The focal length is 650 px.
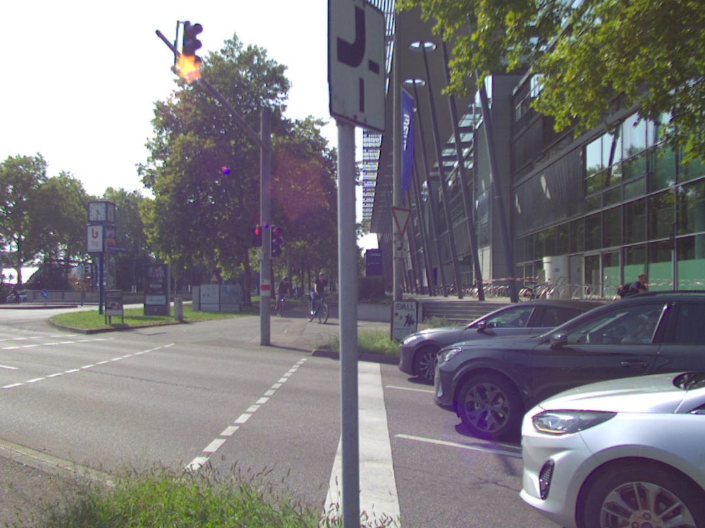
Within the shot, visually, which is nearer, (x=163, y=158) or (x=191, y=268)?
(x=163, y=158)

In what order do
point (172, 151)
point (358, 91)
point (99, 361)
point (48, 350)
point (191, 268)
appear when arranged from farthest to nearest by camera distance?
point (191, 268), point (172, 151), point (48, 350), point (99, 361), point (358, 91)

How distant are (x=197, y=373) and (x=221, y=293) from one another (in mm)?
26004

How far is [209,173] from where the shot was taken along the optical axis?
3843 cm

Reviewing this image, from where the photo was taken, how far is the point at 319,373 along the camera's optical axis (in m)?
12.4

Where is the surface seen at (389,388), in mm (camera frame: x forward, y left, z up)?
(10813, -598, -2013)

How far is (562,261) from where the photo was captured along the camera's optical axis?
3952 centimetres

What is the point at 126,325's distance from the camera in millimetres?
23665

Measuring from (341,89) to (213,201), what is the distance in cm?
3783

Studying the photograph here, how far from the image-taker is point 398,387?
10.9 m

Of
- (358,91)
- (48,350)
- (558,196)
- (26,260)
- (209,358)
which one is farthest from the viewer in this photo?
(26,260)

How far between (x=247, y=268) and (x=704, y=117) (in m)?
33.4

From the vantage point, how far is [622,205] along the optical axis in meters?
31.5

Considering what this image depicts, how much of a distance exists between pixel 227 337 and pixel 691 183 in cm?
5098

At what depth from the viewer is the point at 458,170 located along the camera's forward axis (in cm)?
3685

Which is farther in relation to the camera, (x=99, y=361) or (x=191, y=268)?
(x=191, y=268)

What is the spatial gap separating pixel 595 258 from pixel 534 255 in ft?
39.5

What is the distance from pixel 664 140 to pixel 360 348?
330 inches

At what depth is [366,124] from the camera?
203 cm

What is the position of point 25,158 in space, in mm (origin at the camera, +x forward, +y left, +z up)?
(74266, 38624, 12150)

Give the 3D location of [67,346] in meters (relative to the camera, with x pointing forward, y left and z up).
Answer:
(17.52, 7.97, -2.23)

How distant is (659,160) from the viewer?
15.9 m

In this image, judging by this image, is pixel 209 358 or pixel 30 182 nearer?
pixel 209 358
